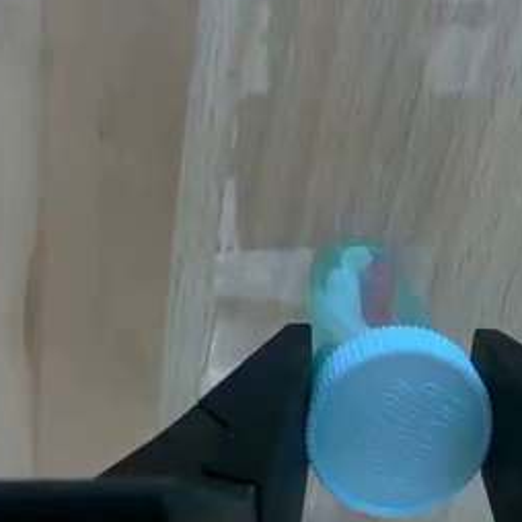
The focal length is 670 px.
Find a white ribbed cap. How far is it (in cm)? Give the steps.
Position in the image: (399, 426)
Endpoints: (398, 327), (398, 514)
Apparent span = 514 - 327 = 187 px
Actual span: about 2.7 cm
Distance = focal length * actual span / apparent span = 670 * 2.7 / 187 = 9.7 cm
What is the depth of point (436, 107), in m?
0.142
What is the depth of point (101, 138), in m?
0.186
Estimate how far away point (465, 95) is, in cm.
14.1
